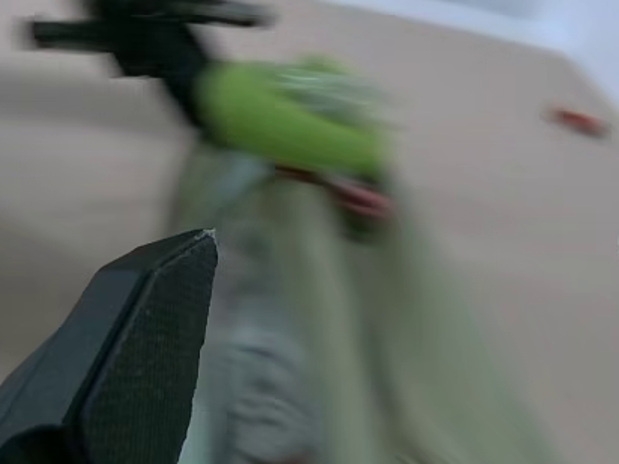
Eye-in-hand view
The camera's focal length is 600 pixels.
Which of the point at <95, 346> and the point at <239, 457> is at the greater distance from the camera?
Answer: point at <239, 457>
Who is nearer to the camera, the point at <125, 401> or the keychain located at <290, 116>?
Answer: point at <125, 401>
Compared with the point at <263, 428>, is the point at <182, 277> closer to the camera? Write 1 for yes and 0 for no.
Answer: 1
